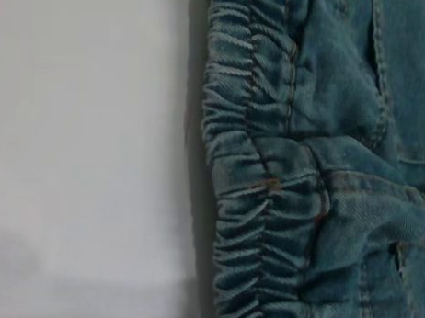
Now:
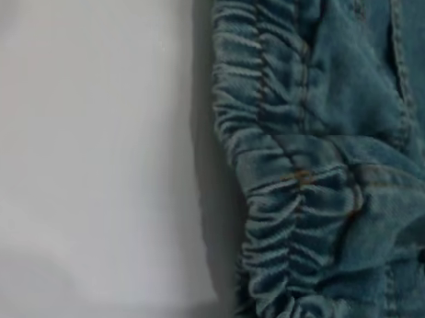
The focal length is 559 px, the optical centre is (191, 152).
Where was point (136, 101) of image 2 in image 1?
[135, 96]
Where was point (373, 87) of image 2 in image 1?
[356, 86]
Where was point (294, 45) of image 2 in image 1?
[284, 45]
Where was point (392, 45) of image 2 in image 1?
[373, 43]
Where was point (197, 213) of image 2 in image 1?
[190, 203]
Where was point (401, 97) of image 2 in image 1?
[380, 94]
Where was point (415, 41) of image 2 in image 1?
[394, 41]
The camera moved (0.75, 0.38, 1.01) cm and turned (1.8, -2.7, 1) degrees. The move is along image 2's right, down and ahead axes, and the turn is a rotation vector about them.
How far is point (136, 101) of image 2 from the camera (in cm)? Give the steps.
In image 1: (135, 96)
Lens distortion: small
With the camera's turn undone = (135, 96) rotated by (-1.8, 2.7, -1) degrees = (161, 115)
Shift in x = 161 - 136 = 25 px
Pixels from centre = 161 - 191 = -30 px
Depth = (focal length × move right - pixels from centre × move ahead) / shift = (559 × 0.75 - (-30) × 1.01) / 25 = (419.25 - (-30.3)) / 25 = 449.55 / 25 = 18.0 cm
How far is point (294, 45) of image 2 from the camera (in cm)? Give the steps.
In image 1: (284, 45)
Lens distortion: small
With the camera's turn undone = (284, 45) rotated by (-1.8, 2.7, -1) degrees = (309, 60)
Shift in x = 309 - 294 = 15 px
Pixels from centre = 309 - 191 = 118 px
Depth = (focal length × move right - pixels from centre × move ahead) / shift = (559 × 0.75 - 118 × 1.01) / 15 = (419.25 - 119.18) / 15 = 300.07 / 15 = 20.0 cm
